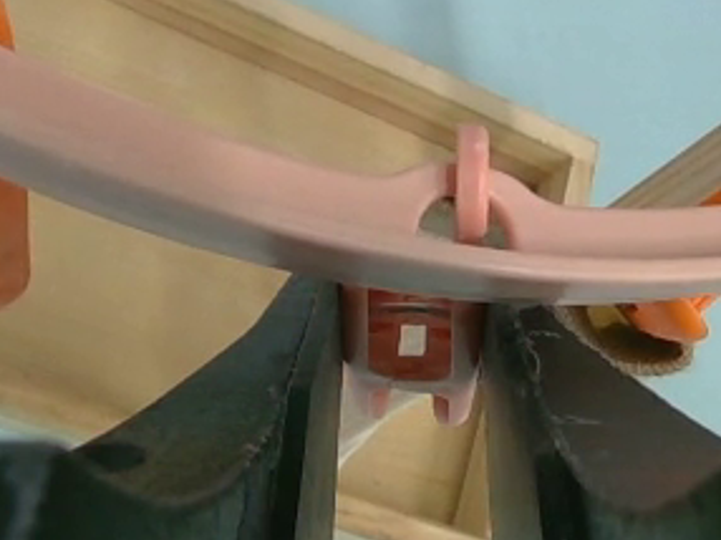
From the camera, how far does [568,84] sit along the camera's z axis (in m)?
0.61

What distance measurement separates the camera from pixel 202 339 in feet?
1.58

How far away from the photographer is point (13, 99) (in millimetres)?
91

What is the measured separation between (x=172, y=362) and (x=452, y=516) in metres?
0.15

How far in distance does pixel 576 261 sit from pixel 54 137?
0.172 feet

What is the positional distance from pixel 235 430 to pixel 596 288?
0.136 feet

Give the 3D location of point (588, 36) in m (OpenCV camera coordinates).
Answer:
(0.150, -0.153, 0.627)

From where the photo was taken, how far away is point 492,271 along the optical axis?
10.1cm

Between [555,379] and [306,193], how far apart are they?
3.0 cm

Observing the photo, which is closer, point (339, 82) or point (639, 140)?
point (339, 82)

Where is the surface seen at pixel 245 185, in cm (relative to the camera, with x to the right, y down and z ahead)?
(-1.1, -0.8, 9.6)

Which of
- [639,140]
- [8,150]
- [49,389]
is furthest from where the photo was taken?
[639,140]

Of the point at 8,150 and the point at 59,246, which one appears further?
the point at 59,246

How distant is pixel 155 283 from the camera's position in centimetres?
48.6

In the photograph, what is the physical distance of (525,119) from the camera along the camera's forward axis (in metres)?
0.53

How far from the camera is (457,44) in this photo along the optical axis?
59.4 cm

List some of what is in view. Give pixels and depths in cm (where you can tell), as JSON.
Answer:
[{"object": "hanger", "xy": [117, 203]}, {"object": "pink clip", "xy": [414, 336], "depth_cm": 12.4}]

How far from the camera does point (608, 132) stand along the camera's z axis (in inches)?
23.91
